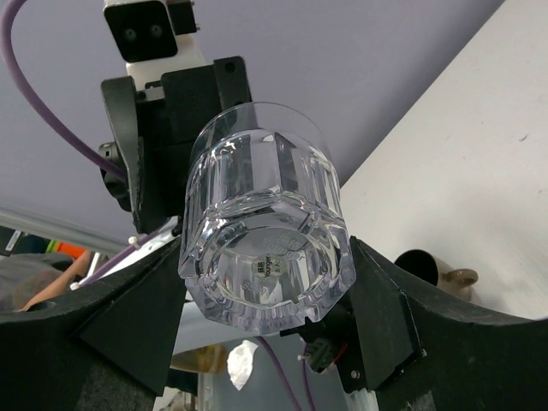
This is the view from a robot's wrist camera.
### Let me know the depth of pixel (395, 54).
23.5in

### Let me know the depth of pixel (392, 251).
21.0in

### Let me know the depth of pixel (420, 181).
21.3in

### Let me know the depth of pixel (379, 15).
21.8in

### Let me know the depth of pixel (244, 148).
5.5in

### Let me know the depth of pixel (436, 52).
23.8in

